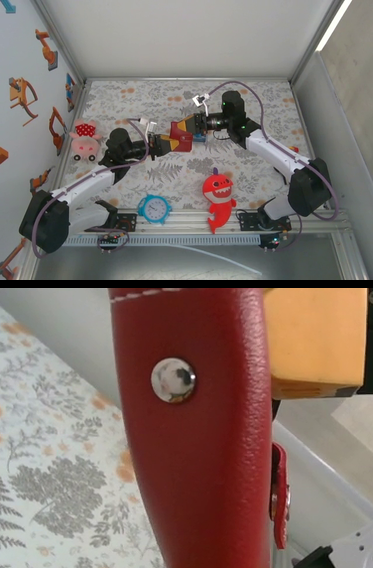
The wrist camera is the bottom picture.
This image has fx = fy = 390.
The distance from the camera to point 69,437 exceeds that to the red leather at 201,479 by 51 cm.
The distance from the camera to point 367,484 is 76 cm.
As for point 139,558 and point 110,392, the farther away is point 110,392.
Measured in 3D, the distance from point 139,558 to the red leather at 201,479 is 44 cm.
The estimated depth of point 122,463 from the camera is 60 cm.
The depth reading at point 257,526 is 6 cm.
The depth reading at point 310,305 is 8 cm.
